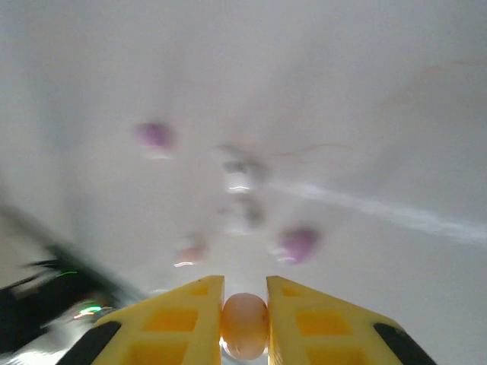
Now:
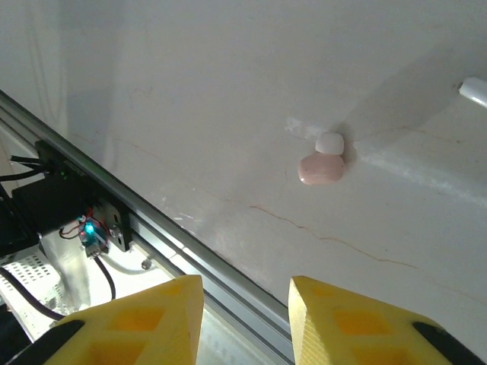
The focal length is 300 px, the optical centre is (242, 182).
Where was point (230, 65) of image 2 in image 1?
[141, 201]
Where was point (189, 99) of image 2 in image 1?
[128, 217]
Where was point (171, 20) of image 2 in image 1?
[109, 177]
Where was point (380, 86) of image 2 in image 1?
[200, 212]
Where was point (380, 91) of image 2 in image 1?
[201, 214]
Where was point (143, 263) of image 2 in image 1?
hidden
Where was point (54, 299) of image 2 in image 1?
out of view
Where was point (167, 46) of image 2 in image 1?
[111, 190]
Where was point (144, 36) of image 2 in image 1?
[99, 184]
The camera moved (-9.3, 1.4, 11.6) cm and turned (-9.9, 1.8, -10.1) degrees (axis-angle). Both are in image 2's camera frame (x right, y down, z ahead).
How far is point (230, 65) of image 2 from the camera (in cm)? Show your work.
In image 1: (141, 201)
Lens distortion: small
Corrected for the turn = (141, 201) rotated by (9.9, -1.8, 10.1) degrees = (132, 130)
Shift in x = 132 - 230 = -98 px
Pixels from centre = 132 - 242 = -110 px
Depth = (focal length * move right - pixels from centre * move ahead) / shift = (300 * (-9.3) - (-110) * 11.6) / (-98) = (-2790 - (-1276)) / (-98) = -1514 / (-98) = 15.4 cm
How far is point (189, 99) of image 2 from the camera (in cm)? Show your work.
In image 1: (128, 217)
Lens distortion: small
Corrected for the turn = (128, 217) rotated by (9.9, -1.8, 10.1) degrees = (117, 144)
Shift in x = 117 - 189 = -72 px
Pixels from centre = 117 - 242 = -125 px
Depth = (focal length * move right - pixels from centre * move ahead) / shift = (300 * (-9.3) - (-125) * 11.6) / (-72) = (-2790 - (-1450)) / (-72) = -1340 / (-72) = 18.6 cm
